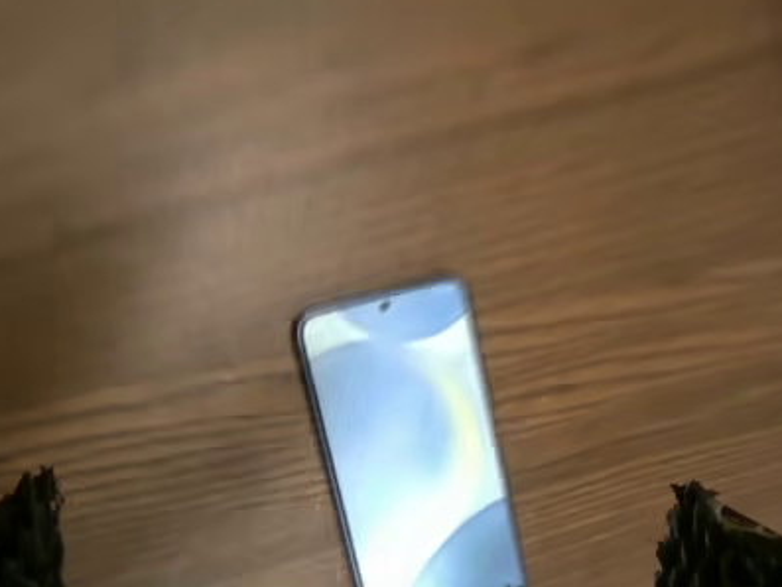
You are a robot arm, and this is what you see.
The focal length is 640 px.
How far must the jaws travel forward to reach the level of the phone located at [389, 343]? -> Projected onto the approach axis, the distance from the fingertips to the phone located at [389, 343] comes to 15.6 centimeters.
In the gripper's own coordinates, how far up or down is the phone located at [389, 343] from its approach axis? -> The up/down move of the end effector in its own frame that lines it up with the phone located at [389, 343] is 5.9 centimeters down.
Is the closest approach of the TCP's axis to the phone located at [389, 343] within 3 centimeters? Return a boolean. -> false
